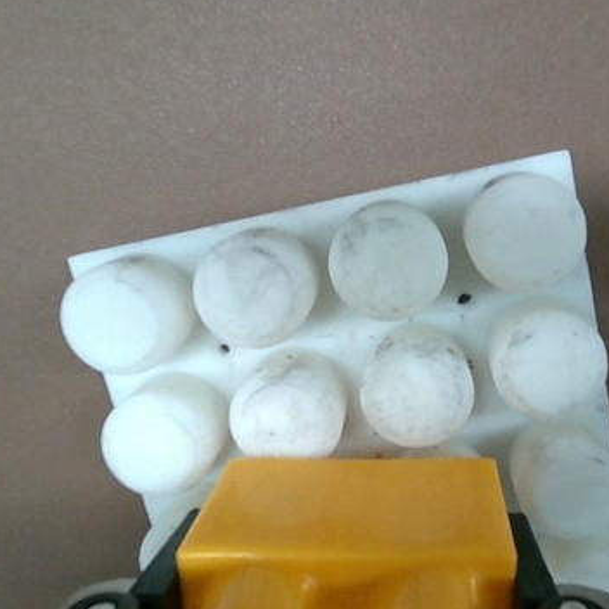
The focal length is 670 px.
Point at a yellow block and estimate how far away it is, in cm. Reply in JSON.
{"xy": [345, 568], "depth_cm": 12.1}
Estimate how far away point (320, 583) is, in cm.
12.1
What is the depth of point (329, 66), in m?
0.165
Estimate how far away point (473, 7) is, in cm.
16.2
